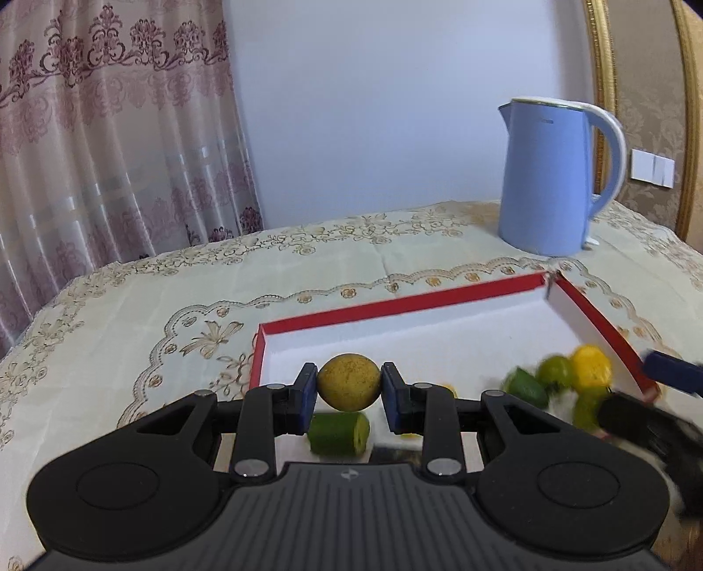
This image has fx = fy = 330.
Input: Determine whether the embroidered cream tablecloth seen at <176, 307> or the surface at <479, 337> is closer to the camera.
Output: surface at <479, 337>
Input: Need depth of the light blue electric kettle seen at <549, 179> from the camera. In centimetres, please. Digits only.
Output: 37.9
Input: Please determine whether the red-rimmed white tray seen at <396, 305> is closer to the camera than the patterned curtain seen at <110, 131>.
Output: Yes.
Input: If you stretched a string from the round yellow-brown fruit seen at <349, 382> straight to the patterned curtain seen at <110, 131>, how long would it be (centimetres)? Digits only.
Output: 97.5
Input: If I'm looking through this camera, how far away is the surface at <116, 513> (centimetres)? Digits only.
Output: 3.8
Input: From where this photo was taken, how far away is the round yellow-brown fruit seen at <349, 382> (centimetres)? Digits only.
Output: 13.4
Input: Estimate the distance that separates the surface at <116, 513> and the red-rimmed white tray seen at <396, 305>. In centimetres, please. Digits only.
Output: 28.8
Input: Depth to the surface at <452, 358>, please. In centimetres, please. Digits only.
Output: 28.0
